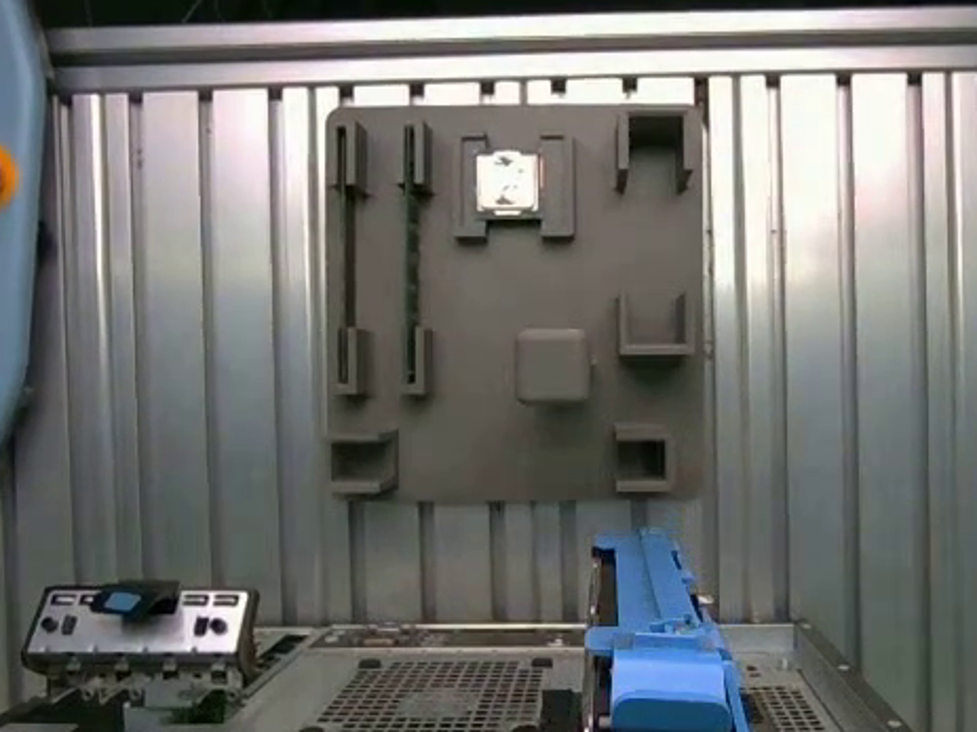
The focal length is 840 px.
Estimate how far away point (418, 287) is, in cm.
45.7
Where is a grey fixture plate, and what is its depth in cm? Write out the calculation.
Pixel: (520, 441)
Edges: (511, 100), (516, 501)
Size in pixels = √((516 - 511)² + (501 - 100)²) = 401 px
Physical size ≈ 22.1 cm
Distance = focal length · physical size / size in pixels = 840 · 22.1 / 401 = 46.3 cm
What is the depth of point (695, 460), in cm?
46.3
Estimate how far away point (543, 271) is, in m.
0.46
